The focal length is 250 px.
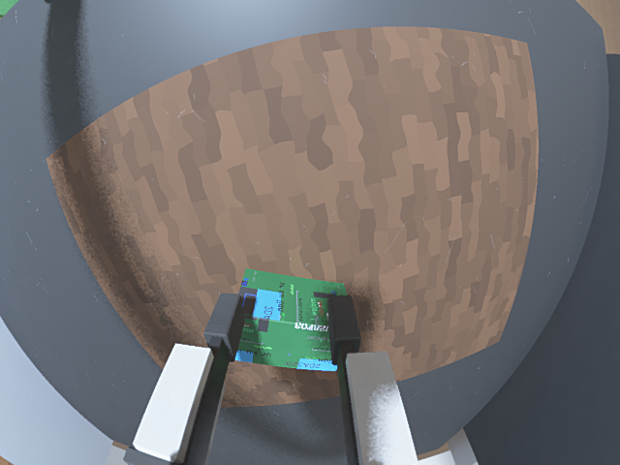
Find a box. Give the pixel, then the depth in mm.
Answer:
(286, 321), 135 mm

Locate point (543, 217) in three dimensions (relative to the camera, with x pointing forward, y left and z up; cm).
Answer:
(17.5, -23.5, 1.5)

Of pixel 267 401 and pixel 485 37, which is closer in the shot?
pixel 485 37

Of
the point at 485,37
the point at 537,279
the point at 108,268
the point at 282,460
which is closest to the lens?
the point at 485,37

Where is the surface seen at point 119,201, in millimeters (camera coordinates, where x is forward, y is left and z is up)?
(146, 138, 23)

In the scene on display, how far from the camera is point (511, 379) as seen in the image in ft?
1.32

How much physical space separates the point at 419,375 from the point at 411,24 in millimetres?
345

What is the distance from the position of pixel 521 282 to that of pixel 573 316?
11.19 inches

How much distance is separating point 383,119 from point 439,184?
60 millimetres

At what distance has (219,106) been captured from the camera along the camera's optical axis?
0.13m

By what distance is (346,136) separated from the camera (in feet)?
0.46

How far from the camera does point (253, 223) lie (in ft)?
0.53

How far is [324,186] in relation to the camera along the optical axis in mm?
153

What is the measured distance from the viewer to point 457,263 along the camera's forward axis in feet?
0.61

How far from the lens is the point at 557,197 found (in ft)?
0.55

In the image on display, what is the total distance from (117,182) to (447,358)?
0.37 m

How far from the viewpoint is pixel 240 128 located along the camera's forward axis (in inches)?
5.32

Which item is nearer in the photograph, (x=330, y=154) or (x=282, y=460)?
(x=330, y=154)
